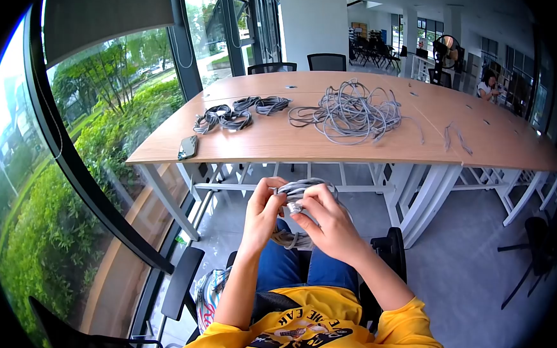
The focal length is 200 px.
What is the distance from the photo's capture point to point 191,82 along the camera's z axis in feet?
4.22

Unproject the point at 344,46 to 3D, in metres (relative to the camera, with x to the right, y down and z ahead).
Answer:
(0.787, -1.523, 1.899)

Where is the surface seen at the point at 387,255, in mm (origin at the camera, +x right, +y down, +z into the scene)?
(318, 238, 473)

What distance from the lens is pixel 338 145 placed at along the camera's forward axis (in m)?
0.61

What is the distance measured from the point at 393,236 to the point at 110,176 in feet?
5.15

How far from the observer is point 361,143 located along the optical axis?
60.2 cm

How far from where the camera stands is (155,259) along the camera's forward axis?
918mm

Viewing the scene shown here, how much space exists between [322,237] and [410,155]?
0.50 m

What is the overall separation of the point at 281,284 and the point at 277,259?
9.2 cm

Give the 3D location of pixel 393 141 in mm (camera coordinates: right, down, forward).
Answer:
(405, -117, 605)

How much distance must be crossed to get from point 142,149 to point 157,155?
0.509ft

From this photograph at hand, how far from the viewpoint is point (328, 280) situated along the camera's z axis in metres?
0.50

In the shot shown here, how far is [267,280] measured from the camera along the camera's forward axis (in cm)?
50.8

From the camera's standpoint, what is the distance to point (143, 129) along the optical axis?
1.45m

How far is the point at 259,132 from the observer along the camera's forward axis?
2.365 ft

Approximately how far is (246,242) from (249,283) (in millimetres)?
77

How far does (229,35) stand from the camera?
1.98 m
